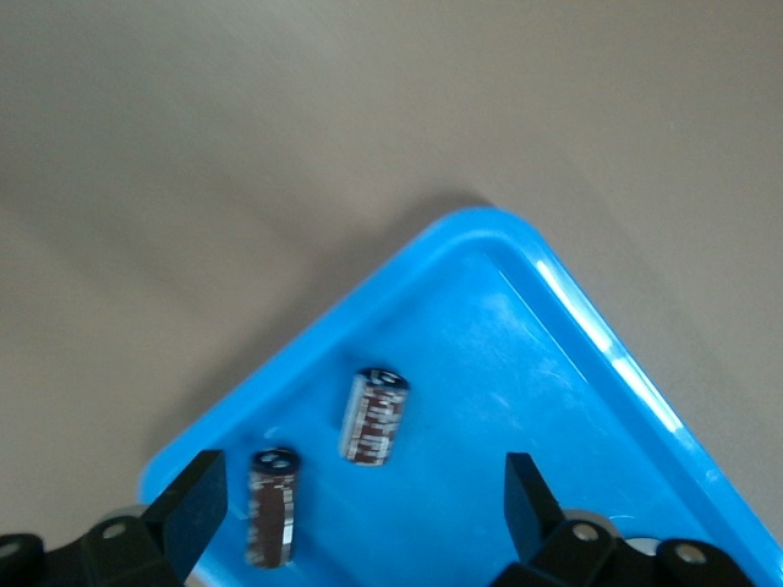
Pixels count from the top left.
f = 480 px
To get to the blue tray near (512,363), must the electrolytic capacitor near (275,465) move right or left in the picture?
right
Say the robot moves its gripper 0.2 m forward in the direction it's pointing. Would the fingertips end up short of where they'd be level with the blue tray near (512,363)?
no
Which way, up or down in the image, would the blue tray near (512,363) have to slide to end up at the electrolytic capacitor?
down
